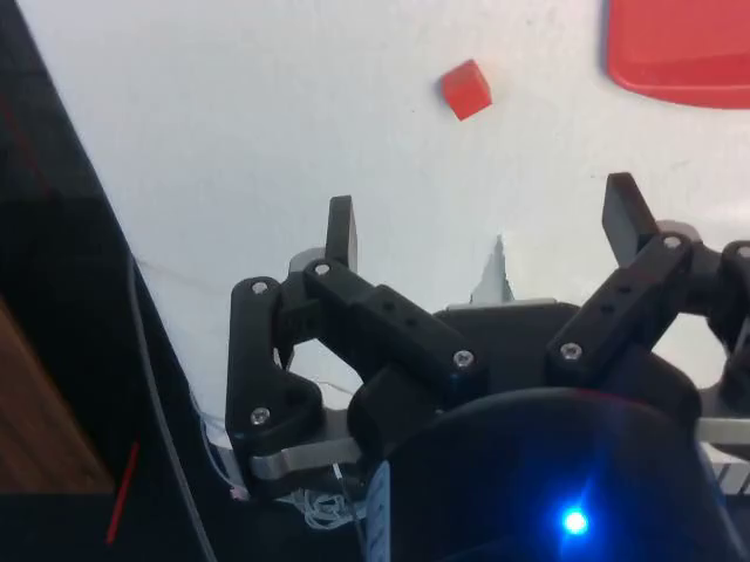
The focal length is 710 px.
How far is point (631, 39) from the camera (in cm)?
54.0
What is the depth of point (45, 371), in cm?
91.1
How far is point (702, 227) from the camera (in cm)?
67.2
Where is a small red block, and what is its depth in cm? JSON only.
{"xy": [465, 89], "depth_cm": 55.6}
